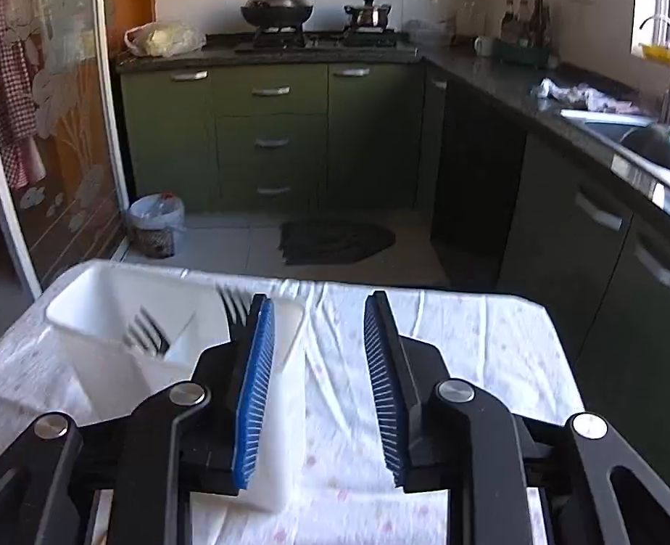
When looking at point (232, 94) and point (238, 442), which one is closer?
point (238, 442)

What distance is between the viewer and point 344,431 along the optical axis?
1.131 feet

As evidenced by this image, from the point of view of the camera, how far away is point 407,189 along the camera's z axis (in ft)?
6.455

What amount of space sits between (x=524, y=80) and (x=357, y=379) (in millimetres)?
1235

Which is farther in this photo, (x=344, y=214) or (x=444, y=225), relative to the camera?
(x=344, y=214)

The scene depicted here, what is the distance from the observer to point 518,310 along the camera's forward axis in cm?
46.9

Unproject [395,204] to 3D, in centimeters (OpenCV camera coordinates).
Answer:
(27.8, -30.7, 201.7)

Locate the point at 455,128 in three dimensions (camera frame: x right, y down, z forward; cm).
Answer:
(40.1, -46.1, 137.2)

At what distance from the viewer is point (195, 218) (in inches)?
77.48

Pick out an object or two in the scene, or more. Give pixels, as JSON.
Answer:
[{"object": "glass sliding door", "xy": [42, 72]}, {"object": "holder", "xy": [114, 340]}]

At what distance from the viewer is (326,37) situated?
179.3 cm

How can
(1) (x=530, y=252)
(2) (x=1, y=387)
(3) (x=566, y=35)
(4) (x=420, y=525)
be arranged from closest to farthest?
(4) (x=420, y=525) → (2) (x=1, y=387) → (1) (x=530, y=252) → (3) (x=566, y=35)

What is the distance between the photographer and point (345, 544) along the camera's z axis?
262 millimetres

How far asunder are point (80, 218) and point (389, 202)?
4.279 feet

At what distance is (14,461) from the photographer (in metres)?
0.056

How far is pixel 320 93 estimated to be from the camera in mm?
1671

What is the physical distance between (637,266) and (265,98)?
149.1cm

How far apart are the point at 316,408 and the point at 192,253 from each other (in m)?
1.593
